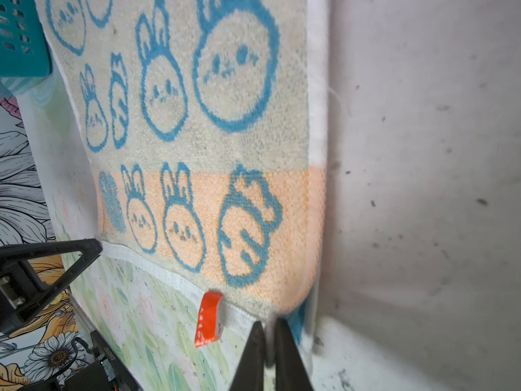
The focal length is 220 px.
**Question:** If the goal is to get the teal basket at column 7, row 63 nearer the photo's vertical midline, should I tap its right or left side?
**Answer:** left

**Question:** Which border of the frame, right or left, lies nearest the teal basket at column 7, row 63?
**Answer:** left

